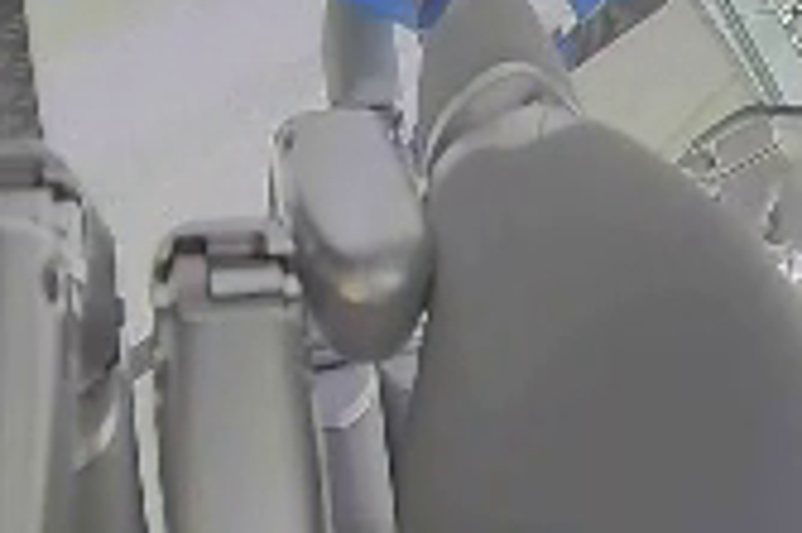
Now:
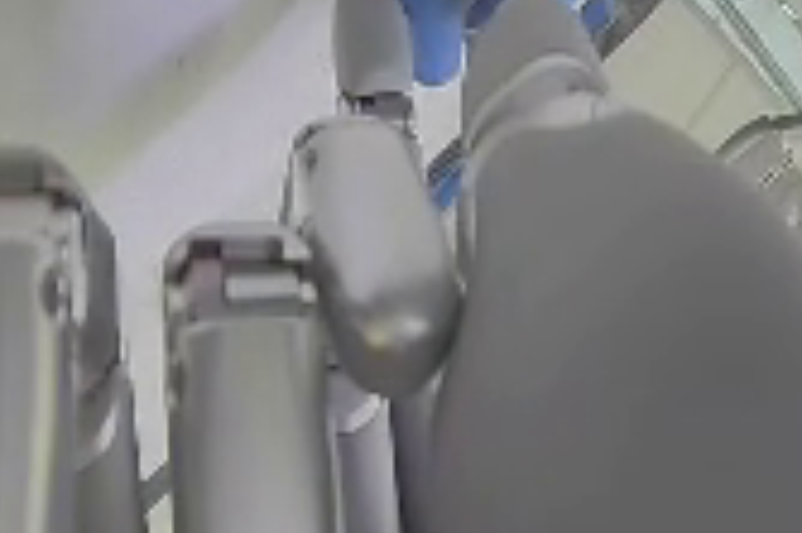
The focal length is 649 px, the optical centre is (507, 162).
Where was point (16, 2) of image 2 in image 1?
out of view
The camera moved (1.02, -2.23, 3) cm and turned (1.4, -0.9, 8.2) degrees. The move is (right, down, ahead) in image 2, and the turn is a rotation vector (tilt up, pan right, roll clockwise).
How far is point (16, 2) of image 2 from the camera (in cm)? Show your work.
Match in image 1: out of view, so can't triangulate
Depth: about 7.2 cm
